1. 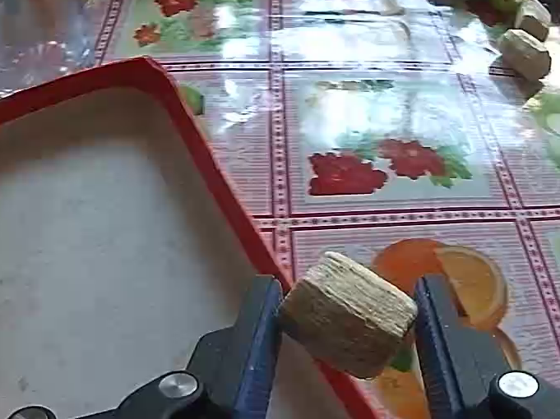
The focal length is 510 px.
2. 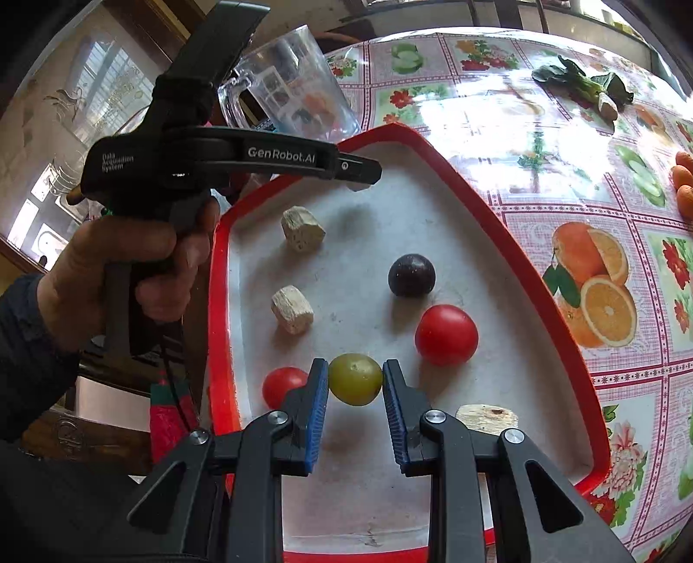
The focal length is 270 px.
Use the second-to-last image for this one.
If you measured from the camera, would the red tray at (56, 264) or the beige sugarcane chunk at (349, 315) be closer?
The beige sugarcane chunk is the nearer one.
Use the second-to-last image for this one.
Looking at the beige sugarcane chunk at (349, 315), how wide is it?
2.8 cm wide.
